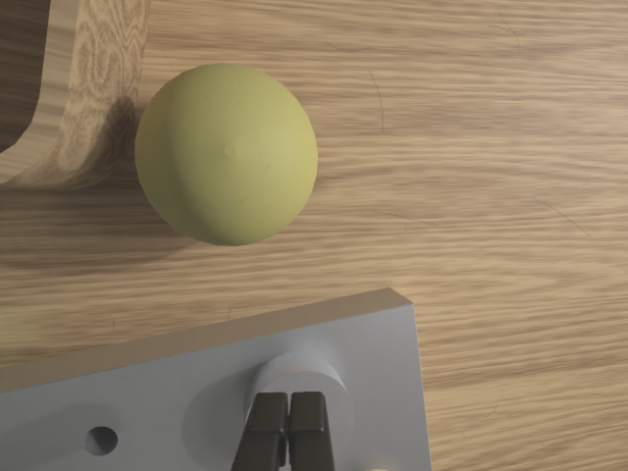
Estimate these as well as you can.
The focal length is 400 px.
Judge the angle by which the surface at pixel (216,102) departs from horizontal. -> 24 deg.
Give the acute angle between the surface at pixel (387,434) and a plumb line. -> 90 deg.
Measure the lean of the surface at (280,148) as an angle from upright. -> 64 deg.
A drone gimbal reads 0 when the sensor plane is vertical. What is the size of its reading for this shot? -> 76 deg.
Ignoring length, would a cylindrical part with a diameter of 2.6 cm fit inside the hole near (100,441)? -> No.
